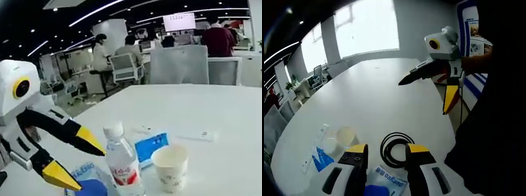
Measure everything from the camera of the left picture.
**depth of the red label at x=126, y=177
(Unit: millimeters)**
It's 283 mm away.

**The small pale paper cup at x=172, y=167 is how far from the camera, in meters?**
About 0.283 m from the camera.

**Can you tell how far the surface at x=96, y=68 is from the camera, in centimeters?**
It's 396.5 cm away.

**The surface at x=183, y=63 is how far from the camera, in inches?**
Approximately 47.7 in.

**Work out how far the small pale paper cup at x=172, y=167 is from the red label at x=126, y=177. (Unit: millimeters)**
Roughly 86 mm.

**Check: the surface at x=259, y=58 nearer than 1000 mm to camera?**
No.

